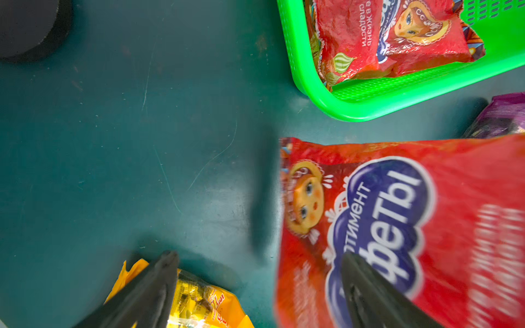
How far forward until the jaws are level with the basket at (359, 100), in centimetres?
Around 12.8cm to go.
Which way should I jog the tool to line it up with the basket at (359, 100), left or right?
Right, no doubt.
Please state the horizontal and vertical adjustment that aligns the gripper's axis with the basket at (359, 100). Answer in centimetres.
Move the gripper 10.1cm to the right and 5.4cm up.
